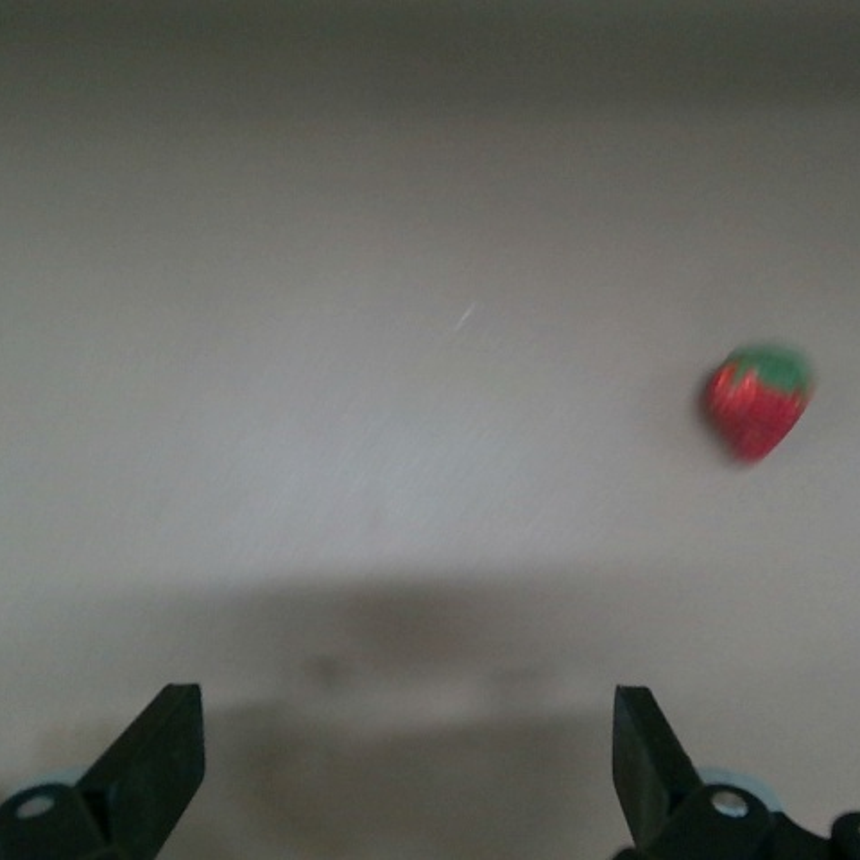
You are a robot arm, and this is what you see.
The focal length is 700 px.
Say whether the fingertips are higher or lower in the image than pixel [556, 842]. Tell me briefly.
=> In the image, the fingertips appear higher than pixel [556, 842].
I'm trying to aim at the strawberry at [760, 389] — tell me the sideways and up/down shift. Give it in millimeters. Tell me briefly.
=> You'd go 110 mm right and 72 mm up.
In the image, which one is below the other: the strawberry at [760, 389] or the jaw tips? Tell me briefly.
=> In the image, the jaw tips are below the strawberry at [760, 389].
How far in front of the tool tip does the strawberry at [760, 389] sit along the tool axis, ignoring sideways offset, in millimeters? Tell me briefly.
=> Looks like 67 mm.
